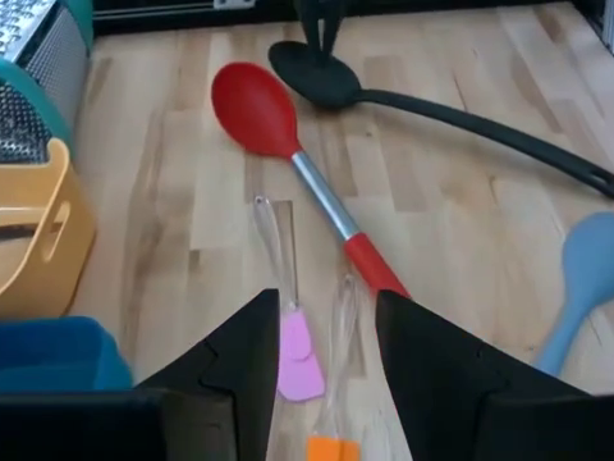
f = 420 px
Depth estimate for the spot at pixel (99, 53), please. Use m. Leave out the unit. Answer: 0.489
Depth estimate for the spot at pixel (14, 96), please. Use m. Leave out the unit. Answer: 0.418
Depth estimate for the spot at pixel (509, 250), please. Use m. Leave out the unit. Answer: 0.336
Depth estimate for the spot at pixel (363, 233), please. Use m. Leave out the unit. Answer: 0.326
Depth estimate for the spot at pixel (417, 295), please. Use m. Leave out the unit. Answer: 0.317
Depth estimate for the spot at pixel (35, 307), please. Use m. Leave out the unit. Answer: 0.273
